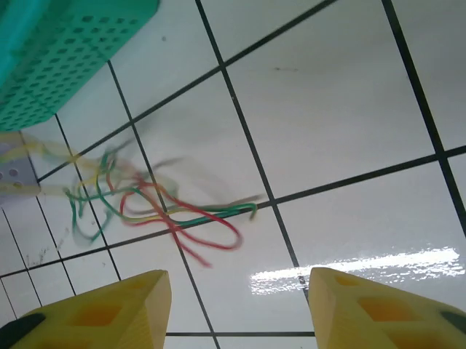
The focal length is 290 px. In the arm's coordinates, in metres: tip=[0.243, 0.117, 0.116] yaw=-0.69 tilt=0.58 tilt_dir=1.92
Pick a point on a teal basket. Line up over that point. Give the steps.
Teal basket: at (57, 41)
Going straight down, the gripper lands at: (319, 203)
Gap right in the picture ≈ -0.136 m
Gap up in the picture ≈ 0.102 m
Picture right, in the arm's axes = (cos(yaw), sin(yaw)) = (cos(-0.69), sin(-0.69)) = (0.771, -0.637)
Picture up, in the arm's axes = (-sin(yaw), cos(yaw)) = (0.637, 0.771)
Move = gap right × picture right + gap up × picture up = -0.136 × (0.771, -0.637) + 0.102 × (0.637, 0.771) = (-0.040, 0.165) m
Goal = tip + move = (0.243, 0.117) + (-0.040, 0.165) = (0.203, 0.282) m
Length of the move = √((-0.040)² + 0.165²) = 0.170 m
Lined up to begin with (within 0.02 m)? 0.170 ≥ 0.02, so no
